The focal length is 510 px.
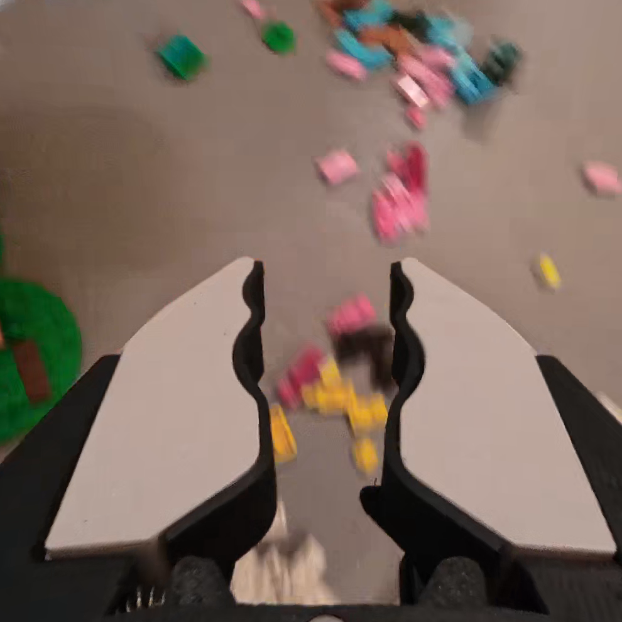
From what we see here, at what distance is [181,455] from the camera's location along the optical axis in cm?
7.6

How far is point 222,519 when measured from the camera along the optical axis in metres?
0.069

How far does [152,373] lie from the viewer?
0.091 m

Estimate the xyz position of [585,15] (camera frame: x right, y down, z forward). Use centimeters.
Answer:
(15.9, -17.1, 28.2)

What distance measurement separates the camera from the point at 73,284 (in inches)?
8.58

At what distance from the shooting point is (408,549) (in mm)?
77

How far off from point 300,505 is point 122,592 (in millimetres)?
151

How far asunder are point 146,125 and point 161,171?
2.5 centimetres

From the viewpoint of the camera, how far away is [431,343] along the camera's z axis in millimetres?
96

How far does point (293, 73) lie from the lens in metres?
0.254

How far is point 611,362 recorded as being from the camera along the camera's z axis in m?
0.230

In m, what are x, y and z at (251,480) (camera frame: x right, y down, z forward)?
(-0.008, 0.024, 0.072)

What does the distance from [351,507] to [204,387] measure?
140 mm

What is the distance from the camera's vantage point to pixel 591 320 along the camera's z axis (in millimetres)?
234

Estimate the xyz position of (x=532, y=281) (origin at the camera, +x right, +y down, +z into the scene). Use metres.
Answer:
(0.106, -0.014, 0.237)
